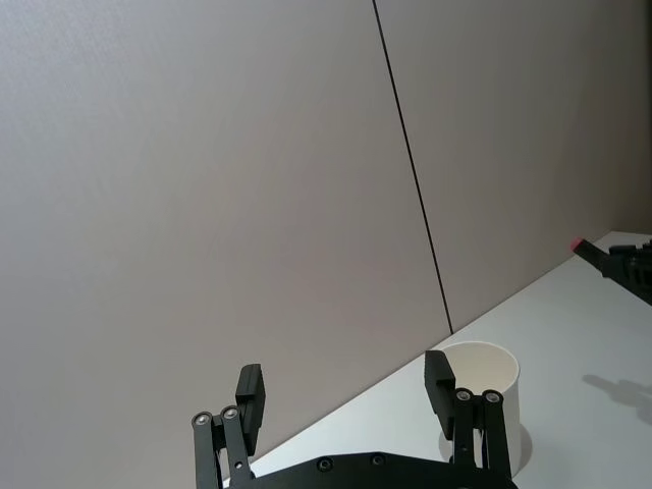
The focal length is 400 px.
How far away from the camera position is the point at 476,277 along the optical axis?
64.3 centimetres

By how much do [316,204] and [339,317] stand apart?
155mm

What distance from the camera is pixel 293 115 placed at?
466mm

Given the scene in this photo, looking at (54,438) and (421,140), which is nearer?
(54,438)

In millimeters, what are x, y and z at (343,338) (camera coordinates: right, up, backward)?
(22, -136, -542)

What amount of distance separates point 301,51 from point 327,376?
0.408 meters

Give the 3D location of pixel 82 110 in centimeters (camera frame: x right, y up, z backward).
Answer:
(-22.4, 11.6, -36.4)

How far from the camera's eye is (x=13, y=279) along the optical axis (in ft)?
1.159

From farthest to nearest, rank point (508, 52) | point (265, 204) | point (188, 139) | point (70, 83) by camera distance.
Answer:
point (508, 52), point (265, 204), point (188, 139), point (70, 83)

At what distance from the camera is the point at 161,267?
41.6 centimetres

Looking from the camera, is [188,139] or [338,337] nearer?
[188,139]

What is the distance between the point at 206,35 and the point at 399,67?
248mm

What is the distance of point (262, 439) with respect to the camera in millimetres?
501

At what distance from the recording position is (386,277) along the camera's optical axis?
1.845 feet

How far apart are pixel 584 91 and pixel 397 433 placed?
636 millimetres

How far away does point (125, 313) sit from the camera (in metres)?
0.403

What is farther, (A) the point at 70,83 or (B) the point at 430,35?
(B) the point at 430,35

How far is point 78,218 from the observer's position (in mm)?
373

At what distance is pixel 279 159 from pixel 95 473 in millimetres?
382

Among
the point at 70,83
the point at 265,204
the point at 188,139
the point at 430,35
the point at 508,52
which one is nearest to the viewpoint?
the point at 70,83

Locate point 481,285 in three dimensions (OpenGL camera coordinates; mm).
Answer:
(250, -78, -651)

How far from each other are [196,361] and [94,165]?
229 mm

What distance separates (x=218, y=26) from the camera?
41.4cm
